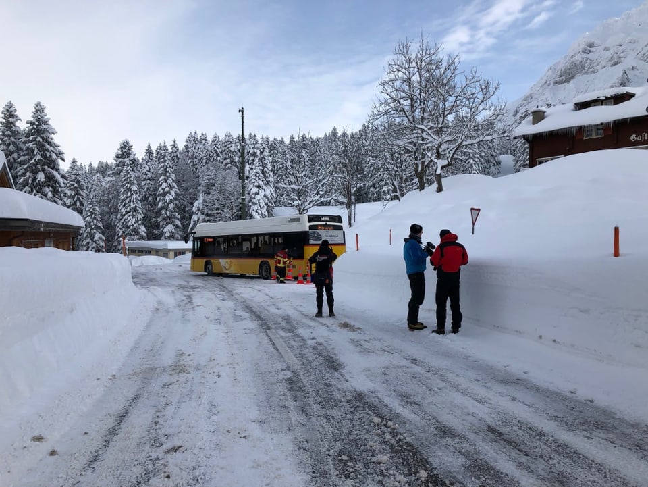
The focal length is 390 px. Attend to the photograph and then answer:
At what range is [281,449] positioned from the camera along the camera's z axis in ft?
10.4

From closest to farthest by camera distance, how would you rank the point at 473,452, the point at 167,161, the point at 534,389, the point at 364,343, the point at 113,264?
1. the point at 473,452
2. the point at 534,389
3. the point at 364,343
4. the point at 113,264
5. the point at 167,161

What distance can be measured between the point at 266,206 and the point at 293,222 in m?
43.1

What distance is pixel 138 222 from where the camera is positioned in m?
58.0

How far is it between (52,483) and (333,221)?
17.5m

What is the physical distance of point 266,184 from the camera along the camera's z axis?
6569 centimetres

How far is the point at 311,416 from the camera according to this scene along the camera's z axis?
381 cm

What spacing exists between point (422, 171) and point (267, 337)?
1146 inches

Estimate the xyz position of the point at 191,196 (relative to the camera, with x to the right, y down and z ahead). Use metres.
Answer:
(-24.79, -8.83, 72.19)

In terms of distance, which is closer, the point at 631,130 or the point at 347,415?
the point at 347,415

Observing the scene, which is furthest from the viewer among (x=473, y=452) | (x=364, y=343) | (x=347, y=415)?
(x=364, y=343)

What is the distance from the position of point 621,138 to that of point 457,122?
1258cm

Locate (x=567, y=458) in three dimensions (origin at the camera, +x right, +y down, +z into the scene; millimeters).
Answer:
(1898, 1675, 3014)

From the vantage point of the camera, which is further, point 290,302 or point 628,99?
point 628,99

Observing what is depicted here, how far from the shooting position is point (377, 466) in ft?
9.61

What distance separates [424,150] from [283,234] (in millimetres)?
16936

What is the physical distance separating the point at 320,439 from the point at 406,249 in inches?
194

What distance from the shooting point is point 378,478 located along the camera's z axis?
9.09ft

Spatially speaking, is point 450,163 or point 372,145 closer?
point 450,163

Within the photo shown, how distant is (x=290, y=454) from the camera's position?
122 inches

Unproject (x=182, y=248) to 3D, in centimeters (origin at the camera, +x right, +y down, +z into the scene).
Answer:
(-2086, 70, 5697)

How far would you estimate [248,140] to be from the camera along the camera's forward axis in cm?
7506

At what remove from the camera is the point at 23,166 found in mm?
36250
